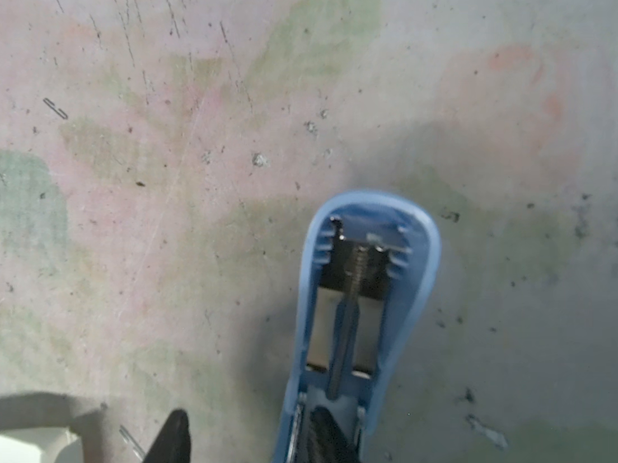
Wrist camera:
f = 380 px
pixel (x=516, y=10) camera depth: 13cm
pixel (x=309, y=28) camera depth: 13cm
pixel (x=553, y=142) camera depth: 12cm
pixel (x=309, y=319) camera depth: 11cm
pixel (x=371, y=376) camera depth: 11cm
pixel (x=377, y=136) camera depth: 12cm
